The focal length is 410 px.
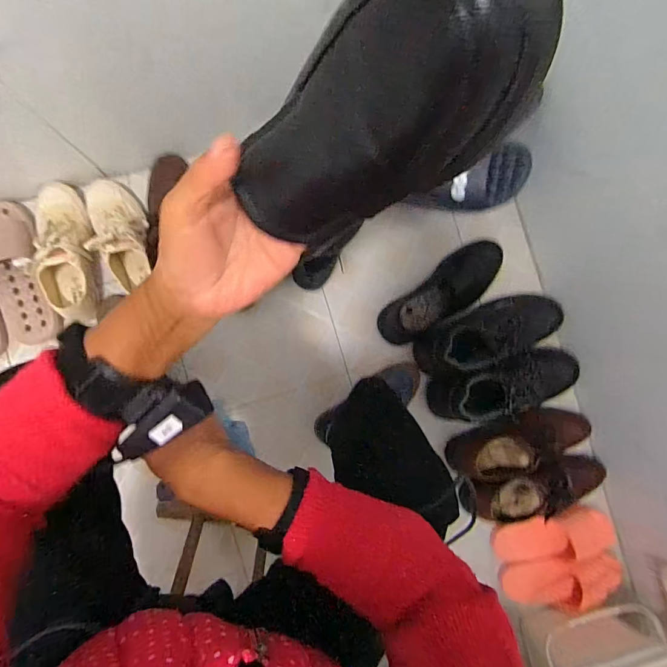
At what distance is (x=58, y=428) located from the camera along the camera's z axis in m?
0.277

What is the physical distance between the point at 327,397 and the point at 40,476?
1.906 feet

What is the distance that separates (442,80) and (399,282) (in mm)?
639

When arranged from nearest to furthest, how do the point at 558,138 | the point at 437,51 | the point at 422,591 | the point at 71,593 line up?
the point at 437,51, the point at 422,591, the point at 71,593, the point at 558,138

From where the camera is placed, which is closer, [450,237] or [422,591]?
[422,591]

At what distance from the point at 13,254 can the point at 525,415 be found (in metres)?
0.989

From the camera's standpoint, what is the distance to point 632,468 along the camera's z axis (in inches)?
30.67

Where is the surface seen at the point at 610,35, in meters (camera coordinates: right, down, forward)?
(0.400, -0.431, 0.588)

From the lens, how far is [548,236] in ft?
2.681

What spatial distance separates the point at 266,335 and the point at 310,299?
0.113 meters

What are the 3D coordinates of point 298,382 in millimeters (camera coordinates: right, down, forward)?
(-70, 100, 822)

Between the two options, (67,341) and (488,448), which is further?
(488,448)

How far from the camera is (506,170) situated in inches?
26.17

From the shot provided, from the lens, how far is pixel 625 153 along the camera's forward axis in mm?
605

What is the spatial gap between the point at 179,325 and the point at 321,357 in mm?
555

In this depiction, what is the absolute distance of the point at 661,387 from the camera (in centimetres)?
66.9

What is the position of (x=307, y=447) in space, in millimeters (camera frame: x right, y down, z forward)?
(-52, 227, 809)

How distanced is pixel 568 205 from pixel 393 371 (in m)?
0.445

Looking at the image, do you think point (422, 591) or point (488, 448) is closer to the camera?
point (422, 591)

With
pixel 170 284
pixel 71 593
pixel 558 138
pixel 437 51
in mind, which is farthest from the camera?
pixel 558 138

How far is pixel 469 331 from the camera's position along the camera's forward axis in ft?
2.497

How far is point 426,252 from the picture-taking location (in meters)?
0.829

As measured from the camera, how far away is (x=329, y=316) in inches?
32.17
